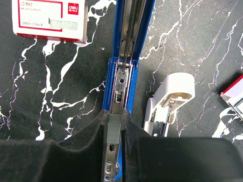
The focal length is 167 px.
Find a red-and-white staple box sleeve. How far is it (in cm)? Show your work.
Pixel: (50, 19)
Edges: (12, 21), (86, 21)
Span in the image = 86 - 12 = 74 px
Actual span ≈ 7.1 cm
Depth = focal length × actual span / span in the image = 167 × 7.1 / 74 = 16.0 cm
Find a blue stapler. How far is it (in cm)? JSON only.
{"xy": [132, 46], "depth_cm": 13.4}
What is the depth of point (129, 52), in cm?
14.2
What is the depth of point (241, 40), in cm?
17.5
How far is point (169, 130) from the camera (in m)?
0.199
